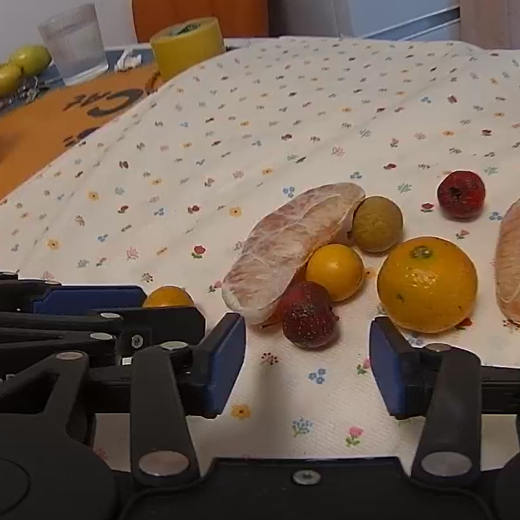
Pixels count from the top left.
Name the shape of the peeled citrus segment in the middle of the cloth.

A curved, elongated wedge

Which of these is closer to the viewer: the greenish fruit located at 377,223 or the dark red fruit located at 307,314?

For the greenish fruit located at 377,223 versus the dark red fruit located at 307,314, closer to the camera is the dark red fruit.

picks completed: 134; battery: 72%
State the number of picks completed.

134 picks have been completed.

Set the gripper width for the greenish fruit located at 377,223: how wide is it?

For the greenish fruit located at 377,223, the width is 2.5 cm.

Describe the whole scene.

A black gripper with blue pads reaches over a white cloth printed with small flowers. Several small fruits and peeled citrus segments lie on the cloth in front of it. A clear glass, a roll of yellow tape and some green-yellow fruits are in the background.

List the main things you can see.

Fruits, peeled citrus segments, a glass, a tape roll, a patterned cloth, gripper jaws

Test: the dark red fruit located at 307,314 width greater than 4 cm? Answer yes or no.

No.

